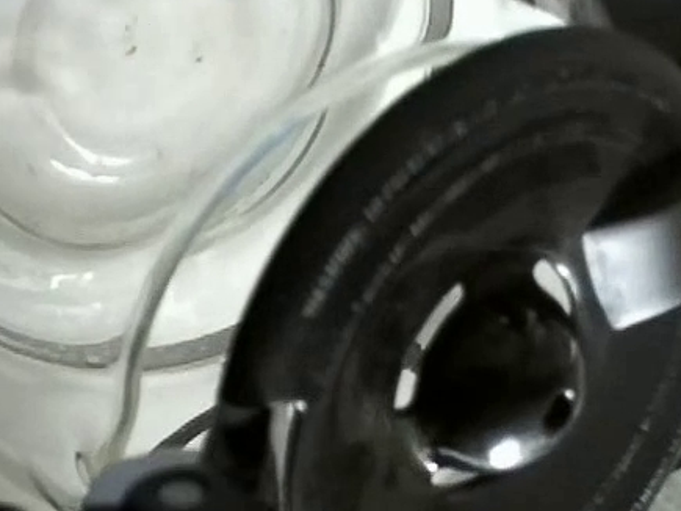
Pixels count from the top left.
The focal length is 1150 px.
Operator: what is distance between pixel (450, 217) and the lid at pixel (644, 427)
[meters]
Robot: 0.067
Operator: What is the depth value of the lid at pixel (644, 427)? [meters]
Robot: 0.197
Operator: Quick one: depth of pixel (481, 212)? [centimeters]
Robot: 15.6
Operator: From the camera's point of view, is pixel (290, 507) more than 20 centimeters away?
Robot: No.
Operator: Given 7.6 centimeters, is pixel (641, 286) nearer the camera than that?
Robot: No.
